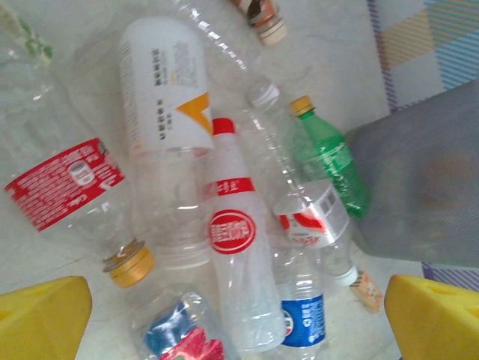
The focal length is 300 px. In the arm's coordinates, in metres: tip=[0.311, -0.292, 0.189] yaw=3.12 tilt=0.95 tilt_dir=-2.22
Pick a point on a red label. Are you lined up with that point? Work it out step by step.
Red label: pixel (63, 183)
Spot straight below the gripper: (111, 276)
Error right in the image ≈ -0.038 m
Error up in the image ≈ 0.051 m
Image right, in the arm's axes = (cos(yaw), sin(yaw)) = (cos(3.12), sin(3.12)) = (-1.000, 0.022)
Image up, in the arm's axes = (-sin(yaw), cos(yaw)) = (-0.022, -1.000)
Move = error right × image right + error up × image up = -0.038 × (-1.000, 0.022) + 0.051 × (-0.022, -1.000) = (0.037, -0.052) m
Goal = tip + move = (0.311, -0.292) + (0.037, -0.052) = (0.348, -0.344) m
Length of the move = √(0.037² + (-0.052)²) = 0.064 m
Lined up (within 0.02 m)? 0.064 ≥ 0.02, so no
